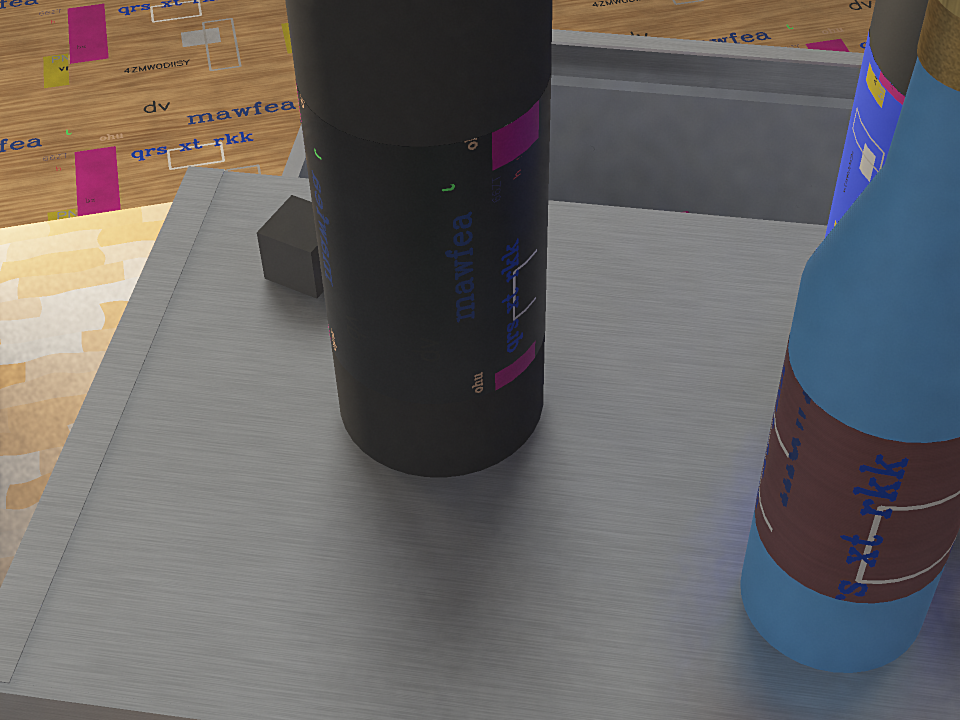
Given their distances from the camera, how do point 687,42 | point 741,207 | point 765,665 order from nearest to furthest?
point 765,665 → point 687,42 → point 741,207

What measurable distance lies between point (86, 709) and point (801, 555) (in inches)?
8.97

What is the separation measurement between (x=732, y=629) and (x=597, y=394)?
109mm

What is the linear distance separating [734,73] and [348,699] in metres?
0.397

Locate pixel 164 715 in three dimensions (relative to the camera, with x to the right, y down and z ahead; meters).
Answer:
(-0.099, 0.111, 0.459)

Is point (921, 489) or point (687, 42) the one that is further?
point (687, 42)

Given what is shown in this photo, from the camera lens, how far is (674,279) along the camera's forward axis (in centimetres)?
58.6

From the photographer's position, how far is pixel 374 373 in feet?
1.600

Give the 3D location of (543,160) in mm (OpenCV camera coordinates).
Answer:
(19, -61, 445)

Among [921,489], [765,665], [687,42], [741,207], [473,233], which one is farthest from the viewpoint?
[741,207]

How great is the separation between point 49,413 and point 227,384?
55.4 centimetres

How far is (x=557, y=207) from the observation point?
0.616 metres

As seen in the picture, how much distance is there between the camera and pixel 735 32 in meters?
2.393

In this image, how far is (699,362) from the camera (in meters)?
0.555

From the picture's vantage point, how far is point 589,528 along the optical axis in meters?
0.504

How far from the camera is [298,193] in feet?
2.049

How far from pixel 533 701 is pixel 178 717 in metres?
0.111

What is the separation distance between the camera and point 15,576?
0.494 meters

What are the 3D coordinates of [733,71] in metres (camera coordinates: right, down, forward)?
(0.125, -0.142, 0.722)

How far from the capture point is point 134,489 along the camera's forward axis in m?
0.519

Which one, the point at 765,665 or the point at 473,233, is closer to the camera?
the point at 473,233

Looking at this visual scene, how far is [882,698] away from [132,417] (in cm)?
28.0

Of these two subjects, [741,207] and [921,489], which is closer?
[921,489]
